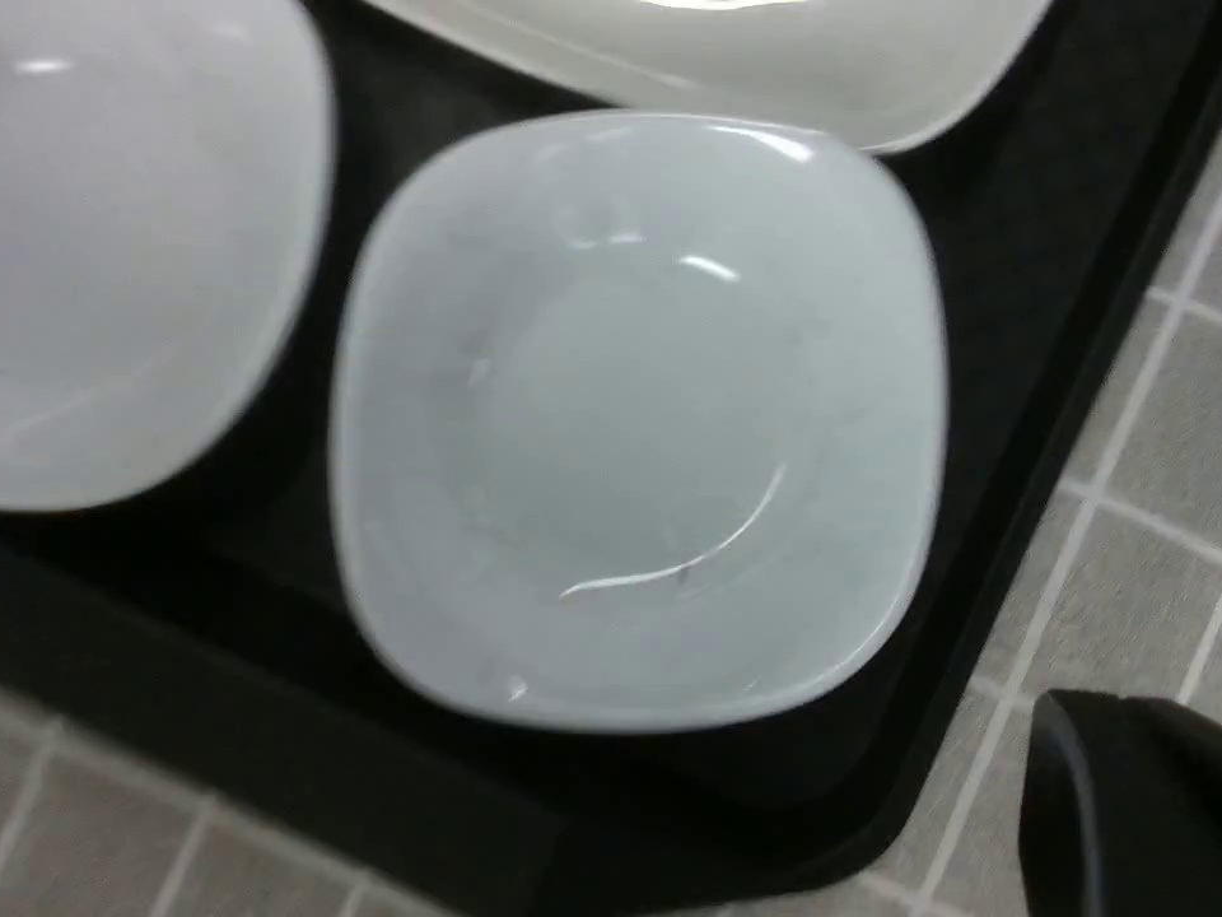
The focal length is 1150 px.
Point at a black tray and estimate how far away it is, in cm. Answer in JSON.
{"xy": [147, 609], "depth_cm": 23.9}
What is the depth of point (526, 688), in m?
0.23
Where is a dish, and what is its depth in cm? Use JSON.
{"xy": [870, 71], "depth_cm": 25.9}
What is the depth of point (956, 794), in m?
0.26
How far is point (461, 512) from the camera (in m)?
0.25
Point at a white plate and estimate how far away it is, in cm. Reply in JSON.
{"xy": [638, 418], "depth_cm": 26.0}
